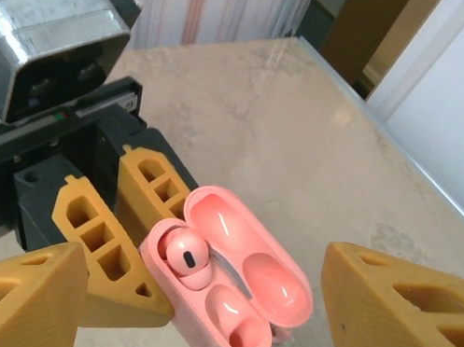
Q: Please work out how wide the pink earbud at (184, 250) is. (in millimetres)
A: around 15 millimetres
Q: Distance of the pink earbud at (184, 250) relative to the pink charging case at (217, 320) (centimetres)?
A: around 2.8 centimetres
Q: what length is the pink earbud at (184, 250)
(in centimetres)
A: around 2.3 centimetres
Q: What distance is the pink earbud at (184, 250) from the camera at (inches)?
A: around 5.1 inches
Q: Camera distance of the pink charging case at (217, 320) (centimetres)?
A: around 13.0 centimetres
